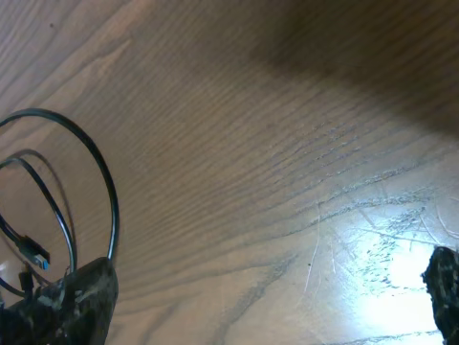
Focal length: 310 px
the plug at pixel (34, 253) depth from viewpoint (cm): 31.2
lateral correction for the plug at pixel (34, 253) (cm; count right as positive): -23.3
